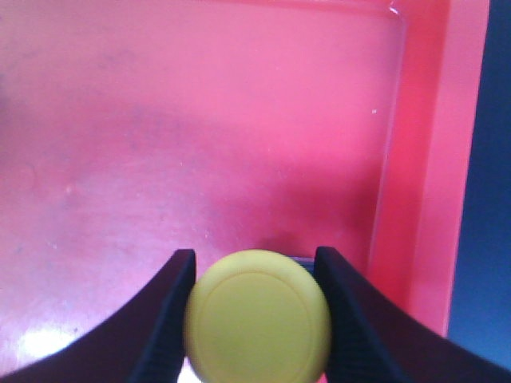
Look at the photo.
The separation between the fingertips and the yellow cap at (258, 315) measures 0.02 m.
